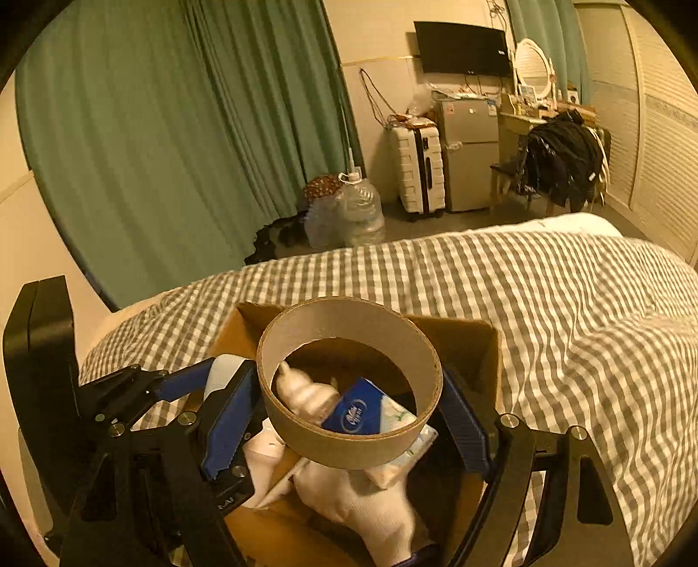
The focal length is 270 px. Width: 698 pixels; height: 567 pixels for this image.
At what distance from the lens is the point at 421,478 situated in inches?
6.85

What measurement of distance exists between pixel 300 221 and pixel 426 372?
204.6 centimetres

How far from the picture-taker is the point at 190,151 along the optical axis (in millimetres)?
1147

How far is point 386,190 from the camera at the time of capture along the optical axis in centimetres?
199.4

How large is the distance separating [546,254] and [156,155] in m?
1.416

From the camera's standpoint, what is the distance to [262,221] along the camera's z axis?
6.652 feet

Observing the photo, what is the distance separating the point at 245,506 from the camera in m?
0.170

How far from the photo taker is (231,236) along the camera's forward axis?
5.098 feet

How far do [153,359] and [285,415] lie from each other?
302 mm

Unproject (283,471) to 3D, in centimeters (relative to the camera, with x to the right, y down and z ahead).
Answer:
(-6.2, 16.9, 20.9)

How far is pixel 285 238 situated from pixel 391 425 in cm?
186.6

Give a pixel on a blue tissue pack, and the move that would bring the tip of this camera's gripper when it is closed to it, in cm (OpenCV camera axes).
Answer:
[362,415], offset (0.8, 4.8, 4.4)

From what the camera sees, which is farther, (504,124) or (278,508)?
(504,124)

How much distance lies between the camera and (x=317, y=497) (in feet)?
0.516

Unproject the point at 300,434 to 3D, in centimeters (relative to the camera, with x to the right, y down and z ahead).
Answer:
(-1.7, 4.9, 8.3)

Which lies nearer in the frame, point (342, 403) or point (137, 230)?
point (342, 403)

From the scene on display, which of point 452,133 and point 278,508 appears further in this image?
point 452,133

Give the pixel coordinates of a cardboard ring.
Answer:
(349, 445)

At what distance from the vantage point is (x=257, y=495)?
0.598 feet
